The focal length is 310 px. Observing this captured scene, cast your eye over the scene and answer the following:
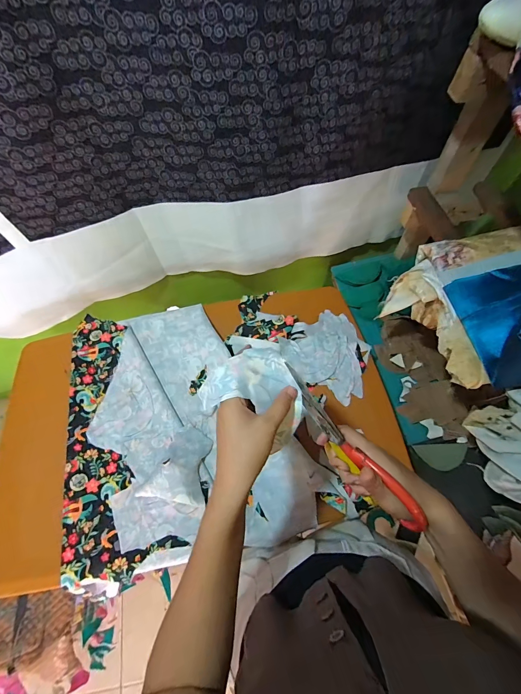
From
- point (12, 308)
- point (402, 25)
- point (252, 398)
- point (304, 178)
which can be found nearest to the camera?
point (252, 398)

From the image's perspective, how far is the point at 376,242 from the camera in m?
0.881

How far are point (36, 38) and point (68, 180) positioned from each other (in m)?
0.190

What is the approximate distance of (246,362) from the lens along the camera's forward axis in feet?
1.051

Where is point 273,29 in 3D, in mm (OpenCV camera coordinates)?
(18, -444, 429)

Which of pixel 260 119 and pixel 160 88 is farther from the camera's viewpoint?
pixel 260 119

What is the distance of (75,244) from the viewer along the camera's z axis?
0.676 metres

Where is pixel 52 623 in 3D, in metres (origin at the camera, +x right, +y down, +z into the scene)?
(-0.548, 0.728, 0.808)

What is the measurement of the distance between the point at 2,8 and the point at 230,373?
52.3 centimetres

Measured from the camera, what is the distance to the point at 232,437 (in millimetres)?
286

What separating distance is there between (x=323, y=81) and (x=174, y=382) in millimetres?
595

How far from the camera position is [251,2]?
401mm

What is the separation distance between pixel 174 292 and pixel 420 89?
2.537 feet

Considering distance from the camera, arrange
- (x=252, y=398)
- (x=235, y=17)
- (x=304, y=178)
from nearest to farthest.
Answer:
1. (x=252, y=398)
2. (x=235, y=17)
3. (x=304, y=178)

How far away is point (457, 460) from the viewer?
637 millimetres

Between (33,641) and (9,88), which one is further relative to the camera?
(33,641)

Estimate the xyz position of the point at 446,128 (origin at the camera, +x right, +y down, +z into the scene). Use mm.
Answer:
(363, -426, 598)

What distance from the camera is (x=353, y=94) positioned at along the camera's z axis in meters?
0.533

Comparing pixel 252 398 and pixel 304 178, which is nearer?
pixel 252 398

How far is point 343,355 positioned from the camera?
2.104 feet

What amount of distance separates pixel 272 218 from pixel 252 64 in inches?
12.12

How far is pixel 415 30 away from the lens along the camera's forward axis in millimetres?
481

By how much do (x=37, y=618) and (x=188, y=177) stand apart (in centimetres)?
116.6
